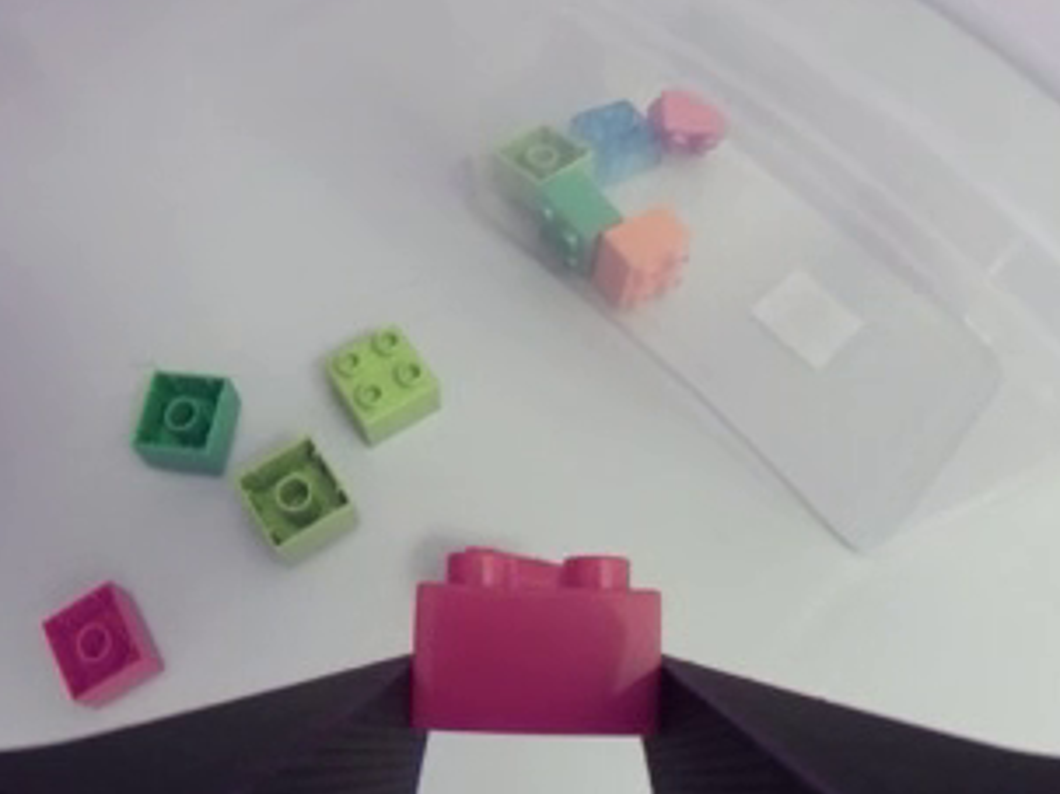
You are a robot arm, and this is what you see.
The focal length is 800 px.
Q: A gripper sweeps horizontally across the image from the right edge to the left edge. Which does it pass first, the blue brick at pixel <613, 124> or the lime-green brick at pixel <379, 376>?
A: the blue brick
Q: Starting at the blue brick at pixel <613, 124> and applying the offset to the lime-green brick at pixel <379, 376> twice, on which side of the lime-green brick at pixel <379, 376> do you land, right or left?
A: left
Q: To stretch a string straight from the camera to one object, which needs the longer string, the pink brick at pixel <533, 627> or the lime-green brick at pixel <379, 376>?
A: the lime-green brick
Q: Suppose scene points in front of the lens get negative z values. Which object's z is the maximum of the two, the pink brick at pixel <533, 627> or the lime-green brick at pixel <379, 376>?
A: the pink brick
